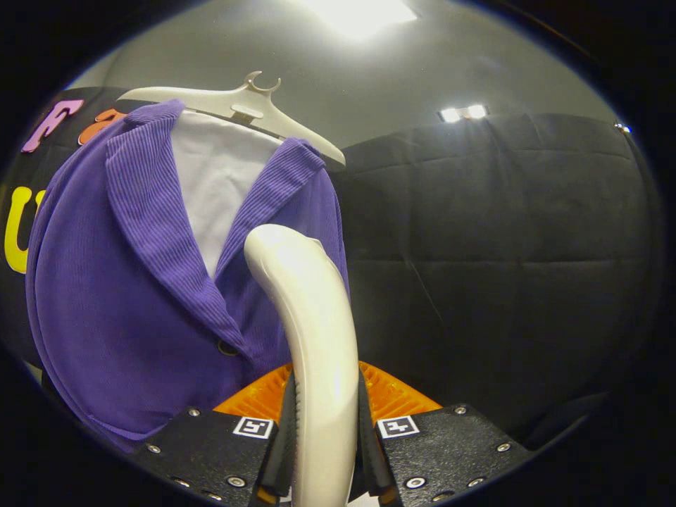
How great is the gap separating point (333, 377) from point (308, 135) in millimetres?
365

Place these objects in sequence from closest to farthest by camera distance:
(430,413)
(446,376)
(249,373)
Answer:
(430,413), (249,373), (446,376)

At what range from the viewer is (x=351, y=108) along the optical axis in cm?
169.2

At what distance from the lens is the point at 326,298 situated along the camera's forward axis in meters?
0.115

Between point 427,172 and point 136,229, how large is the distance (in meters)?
0.772

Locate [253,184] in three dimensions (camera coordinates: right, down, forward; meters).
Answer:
(-0.081, -0.078, 0.206)

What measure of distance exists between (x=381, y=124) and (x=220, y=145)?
2081 millimetres

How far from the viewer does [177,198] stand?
0.472 ft

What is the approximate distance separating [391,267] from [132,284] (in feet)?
2.127

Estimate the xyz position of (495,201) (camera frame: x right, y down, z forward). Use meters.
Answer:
(0.435, -0.168, 0.515)

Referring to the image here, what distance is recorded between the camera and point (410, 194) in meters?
0.702

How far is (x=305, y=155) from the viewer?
9.63 inches

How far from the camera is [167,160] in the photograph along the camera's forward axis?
0.139 meters

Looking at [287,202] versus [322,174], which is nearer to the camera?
[287,202]

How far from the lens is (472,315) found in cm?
50.7

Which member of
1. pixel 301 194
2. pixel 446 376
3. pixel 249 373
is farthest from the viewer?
pixel 446 376

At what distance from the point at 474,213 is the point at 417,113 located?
2.095 metres

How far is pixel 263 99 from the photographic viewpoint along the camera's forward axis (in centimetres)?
25.0

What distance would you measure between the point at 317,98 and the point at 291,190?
2.039m

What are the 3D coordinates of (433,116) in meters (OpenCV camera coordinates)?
(1.058, -1.721, 1.931)

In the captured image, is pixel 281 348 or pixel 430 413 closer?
pixel 430 413

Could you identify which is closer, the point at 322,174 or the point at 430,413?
the point at 430,413

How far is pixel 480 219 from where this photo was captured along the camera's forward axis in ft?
1.769
